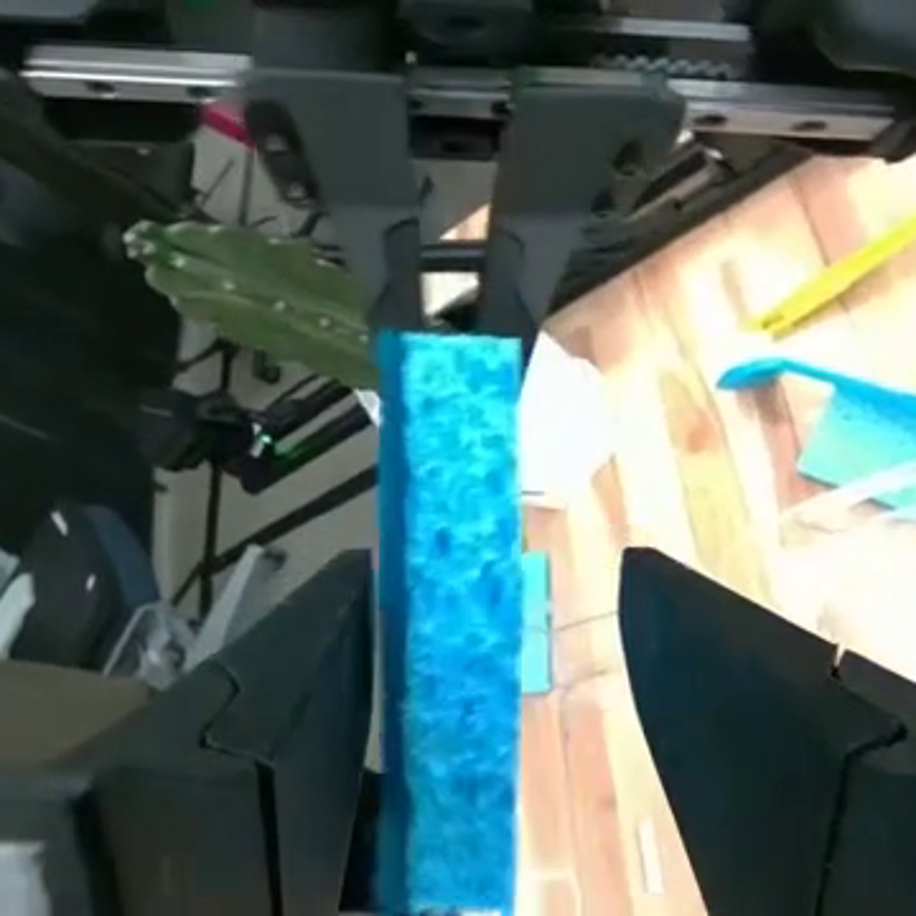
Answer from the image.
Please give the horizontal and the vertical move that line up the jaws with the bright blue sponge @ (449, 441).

left by 0.4in, then up by 1.0in

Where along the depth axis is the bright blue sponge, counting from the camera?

3.5in

